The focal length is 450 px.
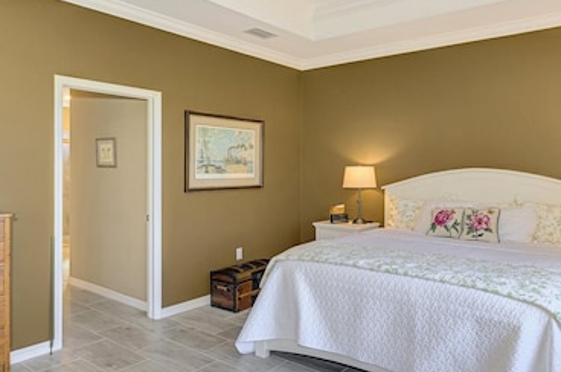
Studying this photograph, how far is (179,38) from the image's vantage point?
14.2 feet

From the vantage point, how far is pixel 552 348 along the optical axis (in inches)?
84.1

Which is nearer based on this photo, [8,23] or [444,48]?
[8,23]

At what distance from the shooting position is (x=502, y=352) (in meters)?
2.32

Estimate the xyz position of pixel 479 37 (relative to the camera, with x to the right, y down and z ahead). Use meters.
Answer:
(1.97, -1.47, 4.38)

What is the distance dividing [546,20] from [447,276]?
9.18 ft

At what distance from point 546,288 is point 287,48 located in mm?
3645

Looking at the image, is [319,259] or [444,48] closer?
[319,259]

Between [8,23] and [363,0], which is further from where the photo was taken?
[363,0]

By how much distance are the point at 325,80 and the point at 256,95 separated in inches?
38.4

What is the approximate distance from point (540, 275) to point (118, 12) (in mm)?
3690

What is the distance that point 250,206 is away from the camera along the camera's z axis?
5214mm

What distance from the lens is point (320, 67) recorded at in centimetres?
565

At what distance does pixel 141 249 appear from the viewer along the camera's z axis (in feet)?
15.0

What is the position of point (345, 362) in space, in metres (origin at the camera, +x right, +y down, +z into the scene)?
(0.44, 1.17, 3.05)

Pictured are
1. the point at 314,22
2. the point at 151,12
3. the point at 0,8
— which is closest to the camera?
the point at 0,8

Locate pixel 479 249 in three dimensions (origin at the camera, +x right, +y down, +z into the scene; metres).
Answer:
(1.50, 0.47, 3.39)

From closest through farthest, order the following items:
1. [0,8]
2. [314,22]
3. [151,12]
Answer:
1. [0,8]
2. [151,12]
3. [314,22]

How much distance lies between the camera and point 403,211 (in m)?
4.76

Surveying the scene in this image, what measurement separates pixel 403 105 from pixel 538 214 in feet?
5.88

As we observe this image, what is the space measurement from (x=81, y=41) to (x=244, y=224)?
2502mm

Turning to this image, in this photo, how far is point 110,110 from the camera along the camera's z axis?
488 cm

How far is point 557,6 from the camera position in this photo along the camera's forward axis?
12.2 feet
